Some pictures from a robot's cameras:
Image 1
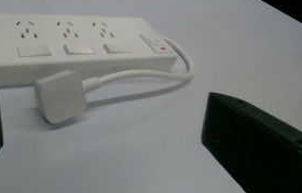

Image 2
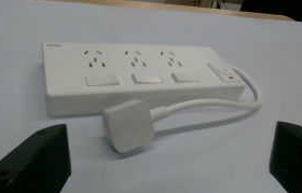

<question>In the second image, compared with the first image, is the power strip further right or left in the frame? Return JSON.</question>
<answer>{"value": "right"}</answer>
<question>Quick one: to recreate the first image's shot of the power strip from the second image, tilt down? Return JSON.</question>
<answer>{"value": "yes"}</answer>
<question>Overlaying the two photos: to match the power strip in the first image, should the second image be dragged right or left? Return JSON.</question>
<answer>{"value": "left"}</answer>
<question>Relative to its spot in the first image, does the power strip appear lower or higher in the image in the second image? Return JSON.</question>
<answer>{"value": "lower"}</answer>
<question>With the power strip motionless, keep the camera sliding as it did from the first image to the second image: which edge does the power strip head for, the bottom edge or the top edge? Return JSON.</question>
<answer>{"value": "the bottom edge"}</answer>
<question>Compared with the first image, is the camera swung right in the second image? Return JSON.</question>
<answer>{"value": "no"}</answer>
